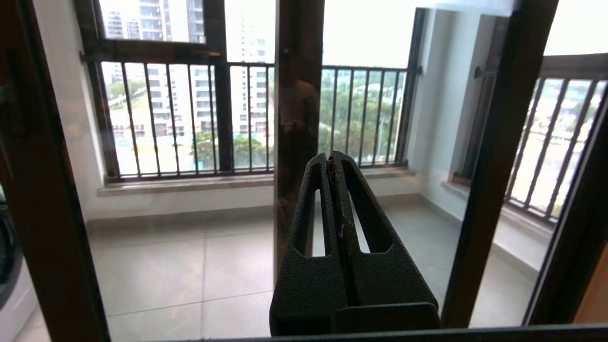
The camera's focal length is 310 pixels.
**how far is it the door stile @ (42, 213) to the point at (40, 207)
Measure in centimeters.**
1 cm

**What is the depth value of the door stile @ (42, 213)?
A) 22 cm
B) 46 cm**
B) 46 cm

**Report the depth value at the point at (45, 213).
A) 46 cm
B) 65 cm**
A) 46 cm

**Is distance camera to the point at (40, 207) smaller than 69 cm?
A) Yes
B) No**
A) Yes

